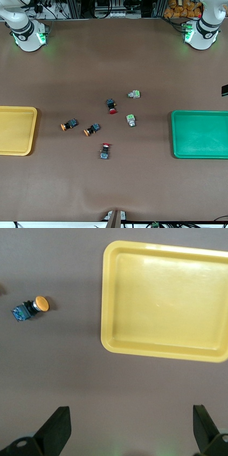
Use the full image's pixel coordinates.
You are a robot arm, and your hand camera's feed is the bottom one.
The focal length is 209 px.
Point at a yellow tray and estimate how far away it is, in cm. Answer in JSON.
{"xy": [171, 249], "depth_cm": 45.4}
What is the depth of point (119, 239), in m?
0.470
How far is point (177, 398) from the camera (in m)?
0.596
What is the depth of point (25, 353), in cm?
56.5
